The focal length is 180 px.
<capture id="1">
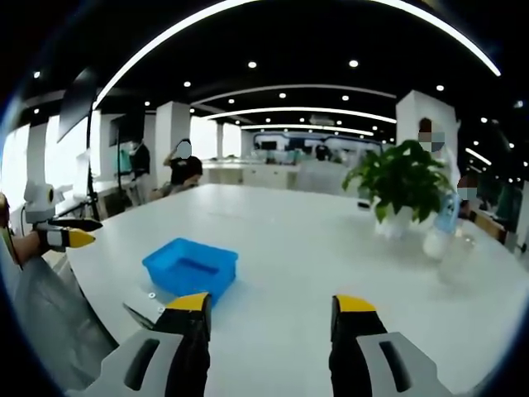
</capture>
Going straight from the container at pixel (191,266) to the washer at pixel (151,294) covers 11.7 centimetres.
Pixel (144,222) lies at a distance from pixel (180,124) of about 381.1 centimetres.
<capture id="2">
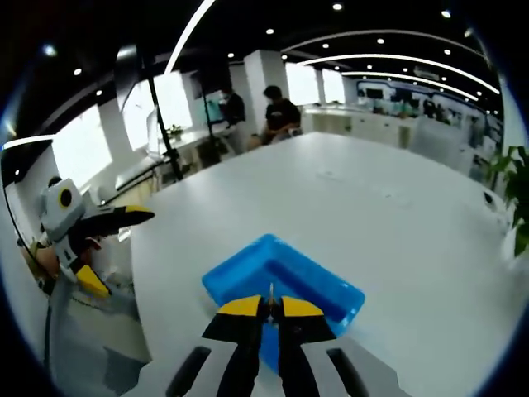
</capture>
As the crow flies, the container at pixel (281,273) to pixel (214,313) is 11.9 centimetres.
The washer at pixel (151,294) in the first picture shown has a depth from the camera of 25.3 centimetres.
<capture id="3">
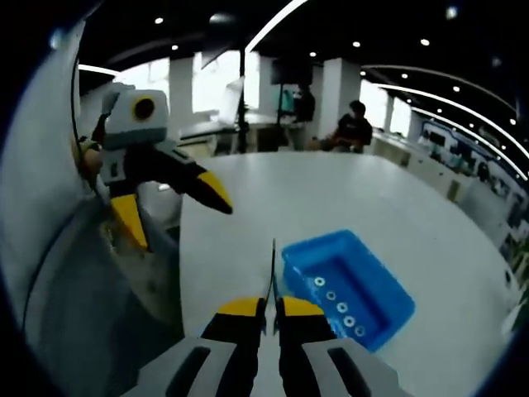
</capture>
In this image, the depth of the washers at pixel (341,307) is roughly 19.8 centimetres.
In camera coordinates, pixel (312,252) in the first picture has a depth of 44.0 centimetres.
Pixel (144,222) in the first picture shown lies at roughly 57.7 centimetres from the camera.
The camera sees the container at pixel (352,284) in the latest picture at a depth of 22.7 centimetres.
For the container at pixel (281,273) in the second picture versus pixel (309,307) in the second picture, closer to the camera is pixel (309,307) in the second picture.
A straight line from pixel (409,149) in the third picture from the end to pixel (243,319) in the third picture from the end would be 60.1 centimetres long.
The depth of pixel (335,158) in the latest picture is 78.7 centimetres.
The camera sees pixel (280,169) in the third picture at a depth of 59.3 centimetres.
